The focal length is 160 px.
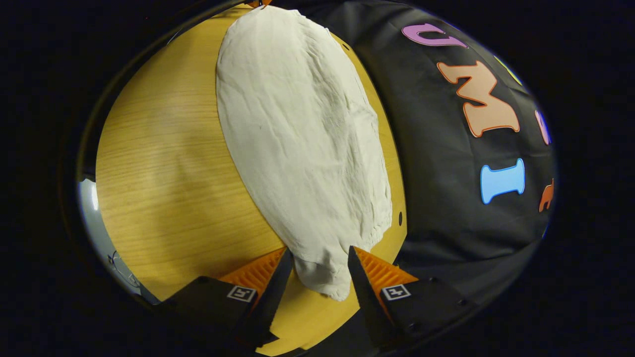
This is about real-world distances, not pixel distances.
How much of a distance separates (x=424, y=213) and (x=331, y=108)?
0.638 meters

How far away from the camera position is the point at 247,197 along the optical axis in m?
0.120

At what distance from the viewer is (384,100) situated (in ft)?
1.849

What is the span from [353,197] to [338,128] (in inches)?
4.29

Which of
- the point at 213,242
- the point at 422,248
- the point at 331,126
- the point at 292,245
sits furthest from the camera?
the point at 422,248

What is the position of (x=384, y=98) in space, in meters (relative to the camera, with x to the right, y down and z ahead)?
(0.292, -0.415, 0.562)

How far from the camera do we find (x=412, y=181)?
578 mm

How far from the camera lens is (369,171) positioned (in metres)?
0.270

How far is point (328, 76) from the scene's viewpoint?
0.178 m

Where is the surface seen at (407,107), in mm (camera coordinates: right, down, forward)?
(367, -349, 507)

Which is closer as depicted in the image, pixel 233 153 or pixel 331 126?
pixel 233 153

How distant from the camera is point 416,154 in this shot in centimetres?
53.8

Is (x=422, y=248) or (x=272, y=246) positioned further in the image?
(x=422, y=248)

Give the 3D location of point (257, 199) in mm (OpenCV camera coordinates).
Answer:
(-52, 17, 128)

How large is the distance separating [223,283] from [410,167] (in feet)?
2.249

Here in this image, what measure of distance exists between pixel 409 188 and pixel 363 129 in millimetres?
451

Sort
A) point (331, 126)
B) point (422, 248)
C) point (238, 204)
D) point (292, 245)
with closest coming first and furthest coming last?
point (238, 204)
point (292, 245)
point (331, 126)
point (422, 248)

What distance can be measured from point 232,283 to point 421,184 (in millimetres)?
683

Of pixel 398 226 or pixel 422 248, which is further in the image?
pixel 422 248

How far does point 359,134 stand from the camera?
26.8cm

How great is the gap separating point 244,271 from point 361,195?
0.600 ft

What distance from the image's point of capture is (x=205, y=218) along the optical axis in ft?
0.296

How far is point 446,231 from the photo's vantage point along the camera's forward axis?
50.4cm
